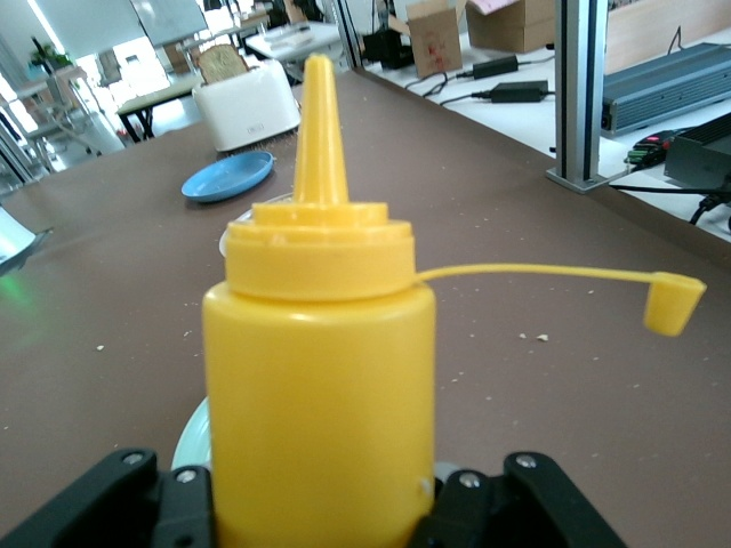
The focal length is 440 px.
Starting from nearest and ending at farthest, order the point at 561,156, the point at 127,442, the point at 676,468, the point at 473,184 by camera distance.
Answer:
the point at 676,468 < the point at 127,442 < the point at 561,156 < the point at 473,184

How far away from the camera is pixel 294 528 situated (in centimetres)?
8.5

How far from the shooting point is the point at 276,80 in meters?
1.037

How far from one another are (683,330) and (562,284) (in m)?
0.111

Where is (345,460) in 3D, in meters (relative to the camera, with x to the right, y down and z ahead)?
(-0.004, 0.035, 0.084)

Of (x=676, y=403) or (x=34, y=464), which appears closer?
(x=676, y=403)

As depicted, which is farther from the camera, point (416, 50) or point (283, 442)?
point (416, 50)

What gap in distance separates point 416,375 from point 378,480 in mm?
22

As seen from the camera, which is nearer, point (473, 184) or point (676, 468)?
point (676, 468)

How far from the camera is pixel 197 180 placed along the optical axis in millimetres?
937

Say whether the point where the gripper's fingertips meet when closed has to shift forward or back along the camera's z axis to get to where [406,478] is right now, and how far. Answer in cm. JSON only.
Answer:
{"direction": "back", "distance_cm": 7.3}

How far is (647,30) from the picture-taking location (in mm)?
889

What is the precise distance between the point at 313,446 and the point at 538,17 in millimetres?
1352

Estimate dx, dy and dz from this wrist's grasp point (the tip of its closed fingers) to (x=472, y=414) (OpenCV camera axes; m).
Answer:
(0.094, 0.052, 0.191)

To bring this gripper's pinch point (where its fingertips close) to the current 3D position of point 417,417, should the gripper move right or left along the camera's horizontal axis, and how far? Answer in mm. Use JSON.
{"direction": "right", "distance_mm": 21}

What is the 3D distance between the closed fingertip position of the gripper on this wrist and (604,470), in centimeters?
22.8

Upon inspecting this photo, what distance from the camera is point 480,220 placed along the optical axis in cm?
57.9

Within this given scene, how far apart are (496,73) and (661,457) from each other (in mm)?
1019

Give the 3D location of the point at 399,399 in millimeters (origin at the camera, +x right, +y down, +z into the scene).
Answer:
(6, 24, 87)

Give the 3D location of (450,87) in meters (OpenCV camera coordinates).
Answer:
(0.205, -0.472, 1.100)

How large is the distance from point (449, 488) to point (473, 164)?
668 mm

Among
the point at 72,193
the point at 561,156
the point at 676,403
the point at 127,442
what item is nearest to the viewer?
the point at 676,403

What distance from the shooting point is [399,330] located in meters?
0.085

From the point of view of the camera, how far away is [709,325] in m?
0.365

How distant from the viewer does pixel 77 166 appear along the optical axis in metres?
1.440

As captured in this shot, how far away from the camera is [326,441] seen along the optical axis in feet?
0.273

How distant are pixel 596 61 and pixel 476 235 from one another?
0.236 metres
